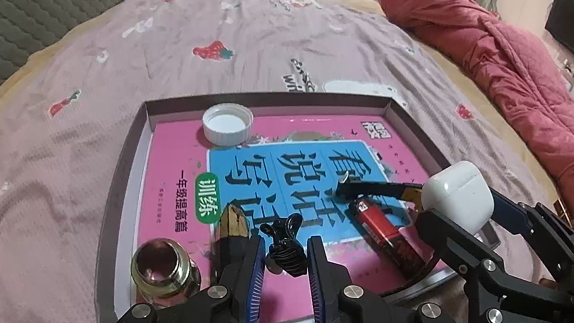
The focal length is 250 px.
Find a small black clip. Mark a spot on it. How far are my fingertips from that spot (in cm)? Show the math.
Where the fingertips would meet: pixel (288, 244), depth ≈ 13.1 cm
Small black clip: pixel (286, 249), depth ≈ 11.8 cm
Ahead = object depth - fingertip depth = 11.8 - 13.1 = -1.3 cm
Right of the fingertips ≈ -0.1 cm
Down from the fingertips ≈ -0.1 cm
Distance = √(ahead² + right² + down²) = √((-1.3)² + (-0.1)² + (-0.1)²) = 1.3 cm
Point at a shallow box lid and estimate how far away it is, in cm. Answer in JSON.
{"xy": [128, 159], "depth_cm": 18.4}
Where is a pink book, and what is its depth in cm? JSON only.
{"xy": [305, 159], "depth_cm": 23.9}
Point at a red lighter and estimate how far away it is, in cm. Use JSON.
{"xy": [383, 229], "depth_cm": 18.3}
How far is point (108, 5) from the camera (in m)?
0.63
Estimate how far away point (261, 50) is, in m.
0.40
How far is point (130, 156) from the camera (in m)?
0.19
